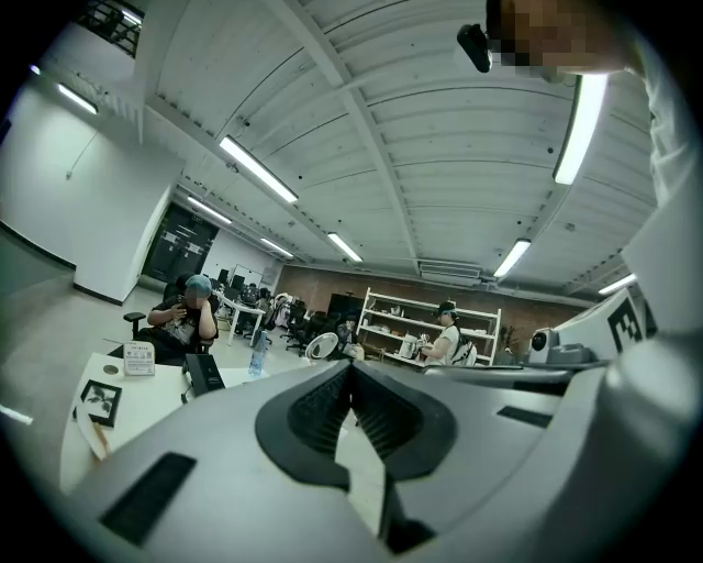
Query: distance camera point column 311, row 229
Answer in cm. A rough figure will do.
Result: approx. 349 centimetres
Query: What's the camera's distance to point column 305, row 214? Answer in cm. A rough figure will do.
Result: approx. 324 centimetres
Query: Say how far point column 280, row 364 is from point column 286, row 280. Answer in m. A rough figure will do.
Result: approx. 3.79 metres
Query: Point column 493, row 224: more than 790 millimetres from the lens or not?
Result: yes
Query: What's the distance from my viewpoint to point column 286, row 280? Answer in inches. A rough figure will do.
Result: approx. 234 inches
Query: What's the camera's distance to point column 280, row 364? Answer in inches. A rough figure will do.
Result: approx. 104 inches
